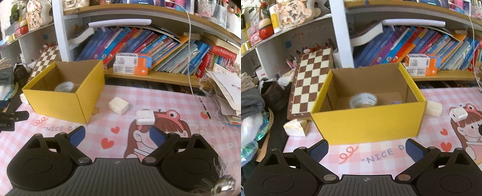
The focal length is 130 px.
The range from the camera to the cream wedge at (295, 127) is 331 mm.
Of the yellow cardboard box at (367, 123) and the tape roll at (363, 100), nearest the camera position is the yellow cardboard box.
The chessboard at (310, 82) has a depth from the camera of 401 mm.
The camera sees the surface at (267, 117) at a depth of 334 mm.
